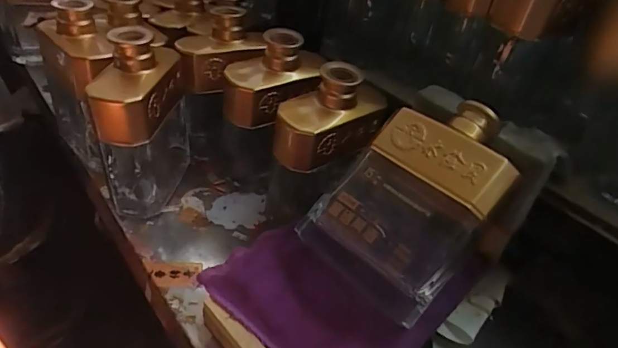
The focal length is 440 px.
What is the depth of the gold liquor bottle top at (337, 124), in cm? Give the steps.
Edges: (280, 164), (368, 83)
Physical size ≈ 10.9 cm
Size in pixels = sqrt((368 - 280)^2 + (164 - 83)^2) = 120 px
Distance = focal length * physical size / size in pixels = 440 * 10.9 / 120 = 40.0 cm
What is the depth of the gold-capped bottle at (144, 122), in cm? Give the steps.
Edges: (125, 26), (147, 219)
Physical size ≈ 19.0 cm
Size in pixels = sqrt((147 - 125)^2 + (219 - 26)^2) = 194 px
Distance = focal length * physical size / size in pixels = 440 * 19.0 / 194 = 43.1 cm
